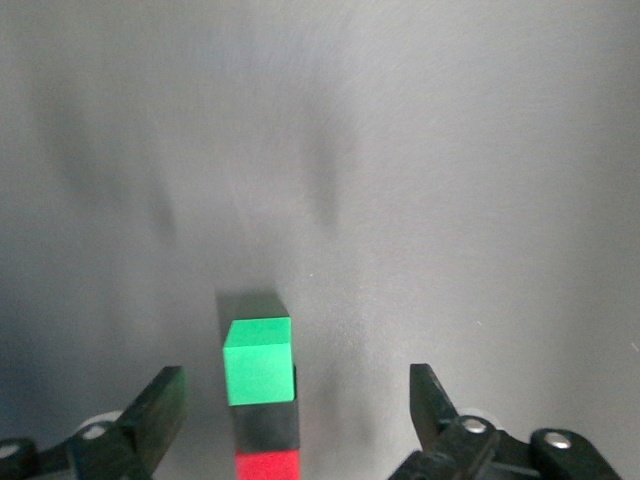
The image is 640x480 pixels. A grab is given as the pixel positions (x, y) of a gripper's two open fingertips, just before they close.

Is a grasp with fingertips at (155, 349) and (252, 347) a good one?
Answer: No

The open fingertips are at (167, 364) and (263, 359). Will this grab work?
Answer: No

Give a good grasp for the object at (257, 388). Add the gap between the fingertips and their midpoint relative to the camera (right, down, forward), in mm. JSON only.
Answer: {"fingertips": [[215, 349], [310, 344]], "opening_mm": 56, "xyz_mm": [-35, 60, 228]}

